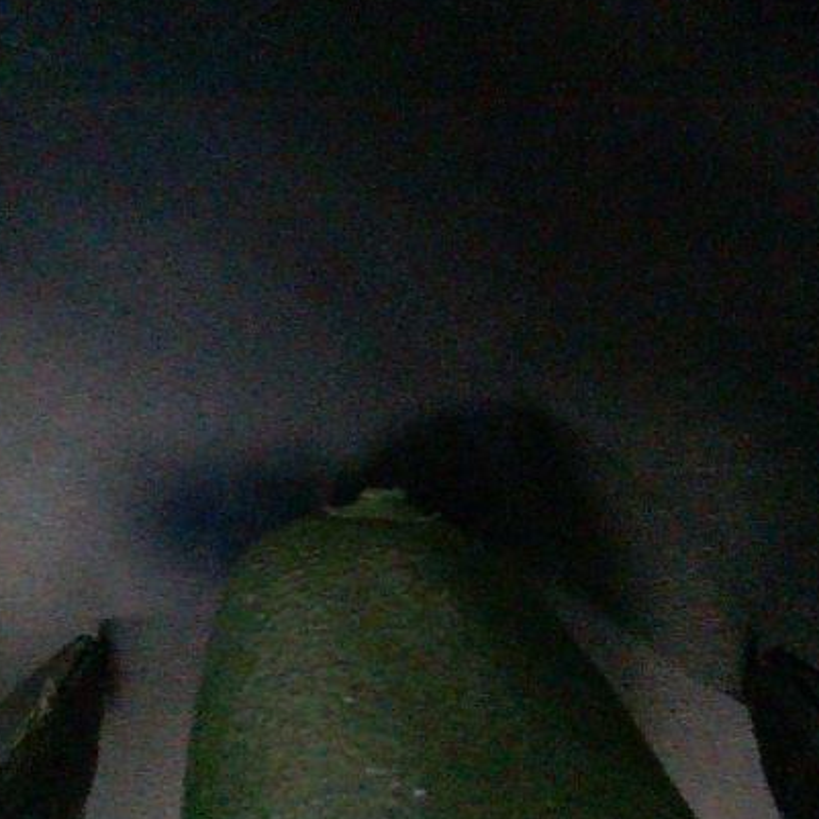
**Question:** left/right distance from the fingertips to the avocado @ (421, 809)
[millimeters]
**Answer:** left: 3 millimeters

